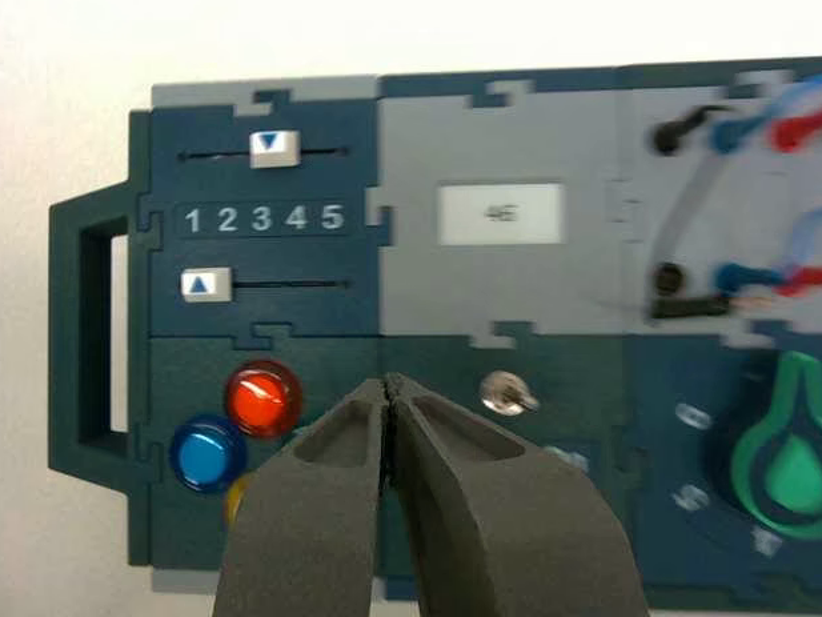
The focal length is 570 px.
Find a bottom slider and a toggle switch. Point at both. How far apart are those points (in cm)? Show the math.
Bottom slider: pixel (205, 284), depth ≈ 22.8 cm
Toggle switch: pixel (508, 395), depth ≈ 22.6 cm
Difference in the image plane ≈ 12.9 cm
Depth difference = 22.8 − 22.6 = 0.2 cm
Total distance = √(difference in the image plane² + depth difference²) = √(12.9² + 0.2²) = 12.9 cm
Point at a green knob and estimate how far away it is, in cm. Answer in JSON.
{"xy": [800, 464], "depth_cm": 19.9}
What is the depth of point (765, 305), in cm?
22.1
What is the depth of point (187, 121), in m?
0.24
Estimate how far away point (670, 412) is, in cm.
22.4
